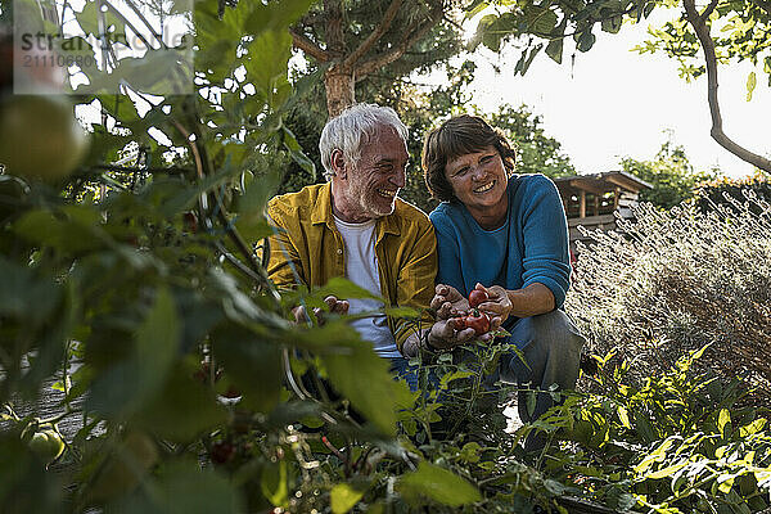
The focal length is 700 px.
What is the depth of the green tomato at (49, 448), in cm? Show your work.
Endpoints: (34, 432), (59, 457)
Physical span ≈ 2.4 cm
Apparent span = √((59 − 34)² + (457 − 432)²) = 35 px
Distance from the camera = focal length × physical span ÷ apparent span = 700 × 2.4 ÷ 35 = 48.0 cm
